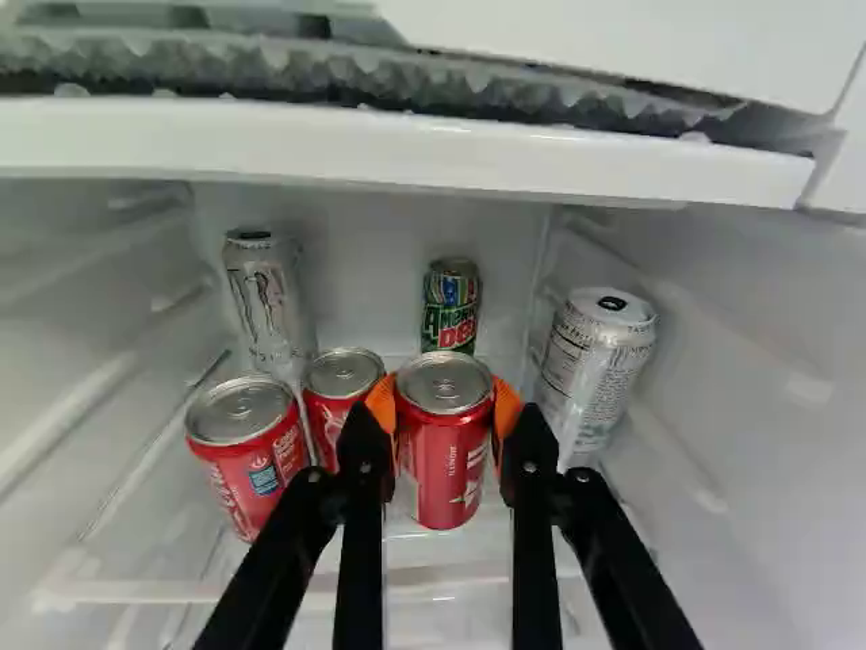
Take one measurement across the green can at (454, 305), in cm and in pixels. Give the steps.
Physical size ≈ 6.3 cm
Edge pixels: (423, 304), (480, 306)
Size in the image = √((480 - 423)² + (306 - 304)²) = 57 px
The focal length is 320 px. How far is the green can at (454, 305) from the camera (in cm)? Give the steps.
Distance = focal length · physical size / size in the image = 320 · 6.3 / 57 = 35.4 cm
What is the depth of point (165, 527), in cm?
27.2
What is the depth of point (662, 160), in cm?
9.3
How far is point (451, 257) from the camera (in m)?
0.378
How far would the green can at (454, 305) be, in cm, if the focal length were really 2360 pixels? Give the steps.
Distance = focal length · physical size / size in the image = 2360 · 6.3 / 57 = 260.8 cm
